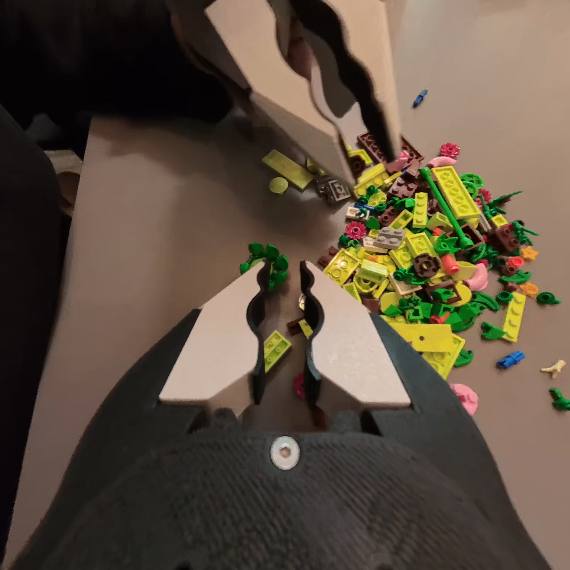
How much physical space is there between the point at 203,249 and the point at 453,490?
0.613 ft

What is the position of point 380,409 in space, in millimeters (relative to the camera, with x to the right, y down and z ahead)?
(24, 32, 62)

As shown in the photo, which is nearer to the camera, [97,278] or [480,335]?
[480,335]

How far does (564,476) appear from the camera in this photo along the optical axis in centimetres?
12.7

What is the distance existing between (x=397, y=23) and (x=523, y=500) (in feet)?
1.34

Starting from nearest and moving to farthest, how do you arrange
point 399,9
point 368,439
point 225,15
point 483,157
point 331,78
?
point 368,439 → point 225,15 → point 331,78 → point 483,157 → point 399,9

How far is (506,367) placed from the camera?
0.14 m

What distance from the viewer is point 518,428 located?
0.14 meters

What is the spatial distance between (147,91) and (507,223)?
1.046 ft

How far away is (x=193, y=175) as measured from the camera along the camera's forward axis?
216mm

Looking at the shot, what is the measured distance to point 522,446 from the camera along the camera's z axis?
0.13 m

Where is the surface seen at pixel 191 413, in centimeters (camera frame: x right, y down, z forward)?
(-2.3, 3.2, 6.1)

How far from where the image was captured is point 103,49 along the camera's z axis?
205 millimetres

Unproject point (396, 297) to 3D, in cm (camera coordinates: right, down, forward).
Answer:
(7.2, 0.9, 15.7)

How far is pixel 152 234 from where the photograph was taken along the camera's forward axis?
201mm

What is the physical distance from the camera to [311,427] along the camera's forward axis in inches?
5.74

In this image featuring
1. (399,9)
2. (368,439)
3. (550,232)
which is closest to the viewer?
(368,439)

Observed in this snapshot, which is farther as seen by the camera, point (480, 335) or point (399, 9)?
point (399, 9)

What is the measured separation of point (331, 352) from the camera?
0.252ft

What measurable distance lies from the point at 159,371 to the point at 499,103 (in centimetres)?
32.0

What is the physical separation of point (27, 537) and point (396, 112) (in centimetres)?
30.5

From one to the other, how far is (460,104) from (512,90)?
47 millimetres

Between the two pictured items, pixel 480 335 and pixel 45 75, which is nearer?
pixel 480 335
